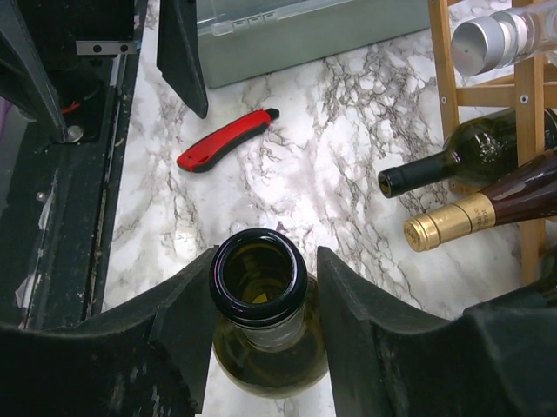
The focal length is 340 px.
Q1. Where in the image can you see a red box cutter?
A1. [228, 139]

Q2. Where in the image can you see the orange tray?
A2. This image doesn't seem to have an orange tray in it.

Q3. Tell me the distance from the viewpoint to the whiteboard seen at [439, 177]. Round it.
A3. This image doesn't seem to have a whiteboard in it.

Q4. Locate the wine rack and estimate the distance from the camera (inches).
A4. [440, 77], 15 inches

